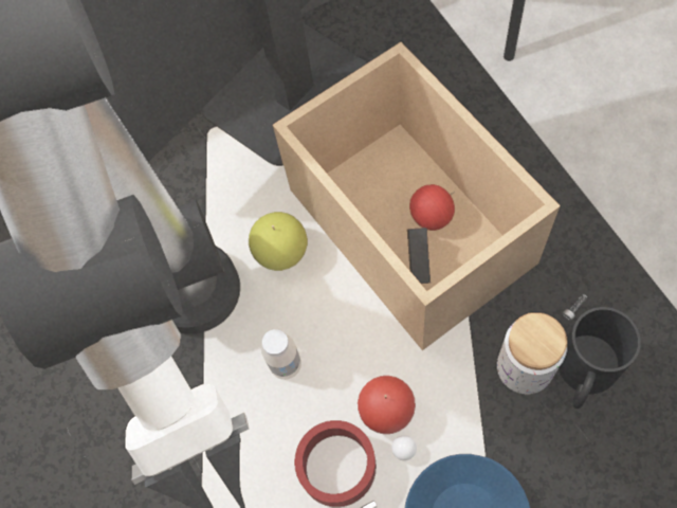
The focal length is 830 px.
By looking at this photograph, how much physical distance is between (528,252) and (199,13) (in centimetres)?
48.7

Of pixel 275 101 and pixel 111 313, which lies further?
pixel 275 101

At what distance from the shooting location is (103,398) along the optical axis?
108.1 cm

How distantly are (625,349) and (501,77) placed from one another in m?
1.13

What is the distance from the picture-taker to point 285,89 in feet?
3.86

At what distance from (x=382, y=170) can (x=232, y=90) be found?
0.26m

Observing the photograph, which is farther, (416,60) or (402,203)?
(402,203)

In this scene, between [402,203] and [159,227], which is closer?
[159,227]

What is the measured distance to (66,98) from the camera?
50.5 cm

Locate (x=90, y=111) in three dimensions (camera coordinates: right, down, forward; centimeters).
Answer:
(-17.0, -9.7, 57.9)

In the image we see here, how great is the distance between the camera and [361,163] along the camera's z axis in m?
1.19

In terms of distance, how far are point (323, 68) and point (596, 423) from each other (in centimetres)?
64.2

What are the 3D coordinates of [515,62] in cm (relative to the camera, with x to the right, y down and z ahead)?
(43.3, -46.6, 201.4)

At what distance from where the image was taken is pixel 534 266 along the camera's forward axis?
1.11m

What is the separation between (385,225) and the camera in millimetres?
1147

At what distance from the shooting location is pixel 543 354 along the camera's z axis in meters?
0.94

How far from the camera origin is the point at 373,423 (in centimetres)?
99.1

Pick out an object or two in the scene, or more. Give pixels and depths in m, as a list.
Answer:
- bottle (280, 355): 0.999 m
- block (419, 254): 1.083 m
- mug (602, 348): 1.053 m
